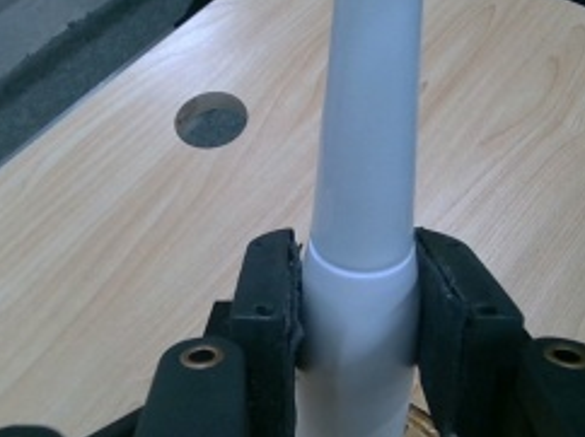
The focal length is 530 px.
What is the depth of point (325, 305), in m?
0.09
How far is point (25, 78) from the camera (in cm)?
120.8
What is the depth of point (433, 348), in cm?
8.9
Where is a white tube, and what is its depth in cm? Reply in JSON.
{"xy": [354, 380], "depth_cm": 9.6}
